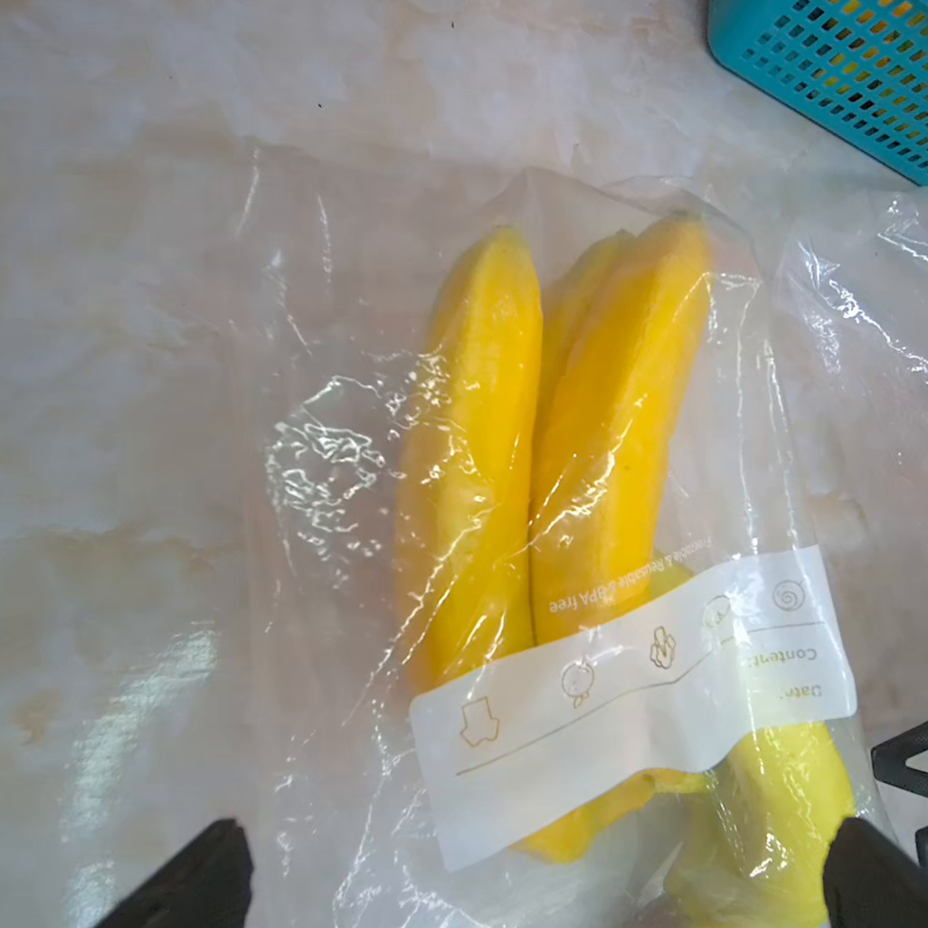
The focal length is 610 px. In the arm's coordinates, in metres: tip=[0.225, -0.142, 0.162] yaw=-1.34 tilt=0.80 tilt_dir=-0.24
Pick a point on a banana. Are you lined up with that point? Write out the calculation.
Banana: pixel (473, 402)
Where the gripper would land if lowered vertically: (375, 735)
Offset right in the picture ≈ 0.005 m
Offset up in the picture ≈ 0.090 m
Picture right, in the arm's axes = (cos(yaw), sin(yaw)) = (cos(-1.34), sin(-1.34)) = (0.229, -0.973)
Picture up, in the arm's axes = (-sin(yaw), cos(yaw)) = (0.973, 0.229)
Move = offset right × picture right + offset up × picture up = 0.005 × (0.229, -0.973) + 0.090 × (0.973, 0.229) = (0.089, 0.016) m
New position = tip + move = (0.225, -0.142) + (0.089, 0.016) = (0.314, -0.126) m
Distance to move = √(0.089² + 0.016²) = 0.090 m
Lined up (within 0.02 m)? 0.090 ≥ 0.02, so no
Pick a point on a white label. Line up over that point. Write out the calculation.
White label: pixel (648, 692)
Where the gripper would land if lowered vertically: (375, 735)
Offset right in the picture ≈ 0.054 m
Offset up in the picture ≈ 0.018 m
Picture right, in the arm's axes = (cos(yaw), sin(yaw)) = (cos(-1.34), sin(-1.34)) = (0.229, -0.973)
Picture up, in the arm's axes = (-sin(yaw), cos(yaw)) = (0.973, 0.229)
Move = offset right × picture right + offset up × picture up = 0.054 × (0.229, -0.973) + 0.018 × (0.973, 0.229) = (0.030, -0.048) m
New position = tip + move = (0.225, -0.142) + (0.030, -0.048) = (0.255, -0.190) m
Distance to move = √(0.030² + (-0.048)²) = 0.057 m
Already lined up (within 0.02 m)? 0.057 ≥ 0.02, so no
